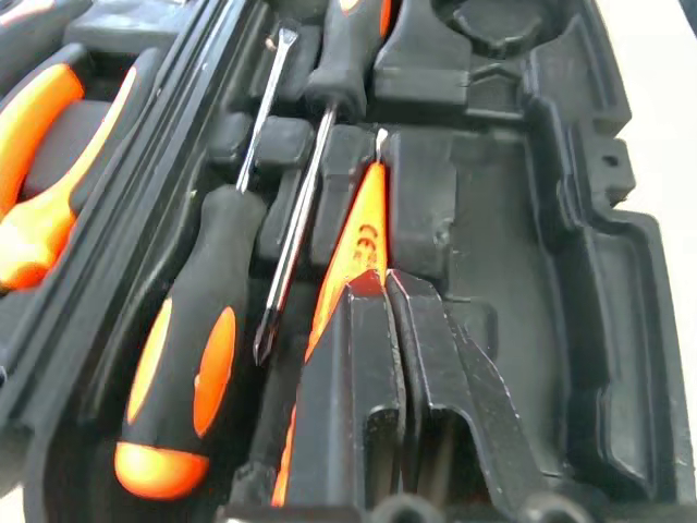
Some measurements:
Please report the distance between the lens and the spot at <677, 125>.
16.5 centimeters
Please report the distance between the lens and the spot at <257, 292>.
12.3 centimeters
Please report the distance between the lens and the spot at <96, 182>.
13.0 centimeters
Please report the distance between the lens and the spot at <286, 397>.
10.7 centimeters
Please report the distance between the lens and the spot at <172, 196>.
12.9 centimeters
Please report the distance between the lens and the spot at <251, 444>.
10.6 centimeters
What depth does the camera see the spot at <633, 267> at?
11.5 centimeters
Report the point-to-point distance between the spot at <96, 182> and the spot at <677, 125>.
20.9 centimeters
